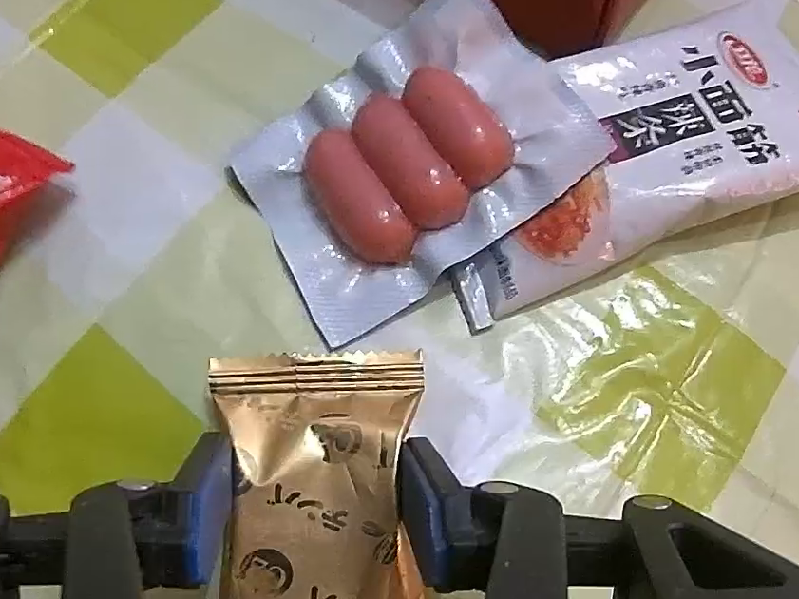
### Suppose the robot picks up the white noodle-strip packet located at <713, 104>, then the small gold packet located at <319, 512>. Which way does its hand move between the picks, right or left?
left

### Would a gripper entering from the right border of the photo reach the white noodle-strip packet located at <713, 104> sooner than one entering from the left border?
yes

